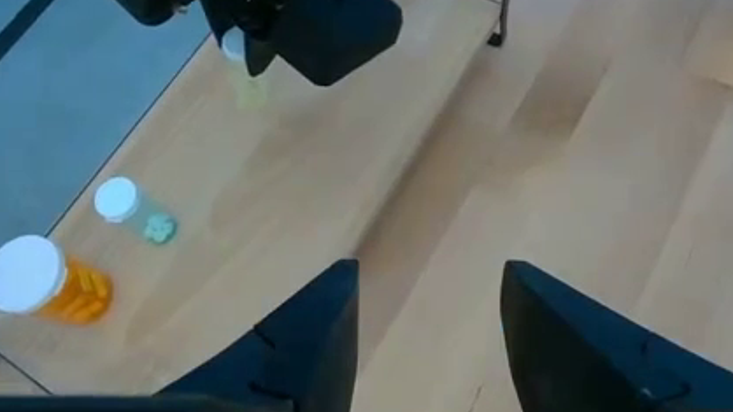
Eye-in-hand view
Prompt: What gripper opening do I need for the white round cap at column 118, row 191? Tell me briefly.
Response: roughly 2.7 centimetres

